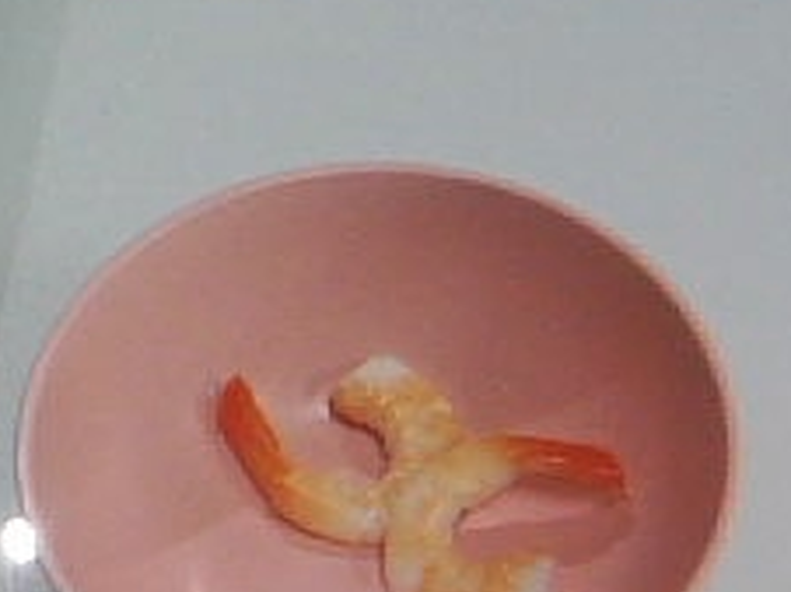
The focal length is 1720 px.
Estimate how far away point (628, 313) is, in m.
0.345
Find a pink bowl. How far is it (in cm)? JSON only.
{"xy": [299, 274], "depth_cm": 36.5}
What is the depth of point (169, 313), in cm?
35.6
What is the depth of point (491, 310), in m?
0.366
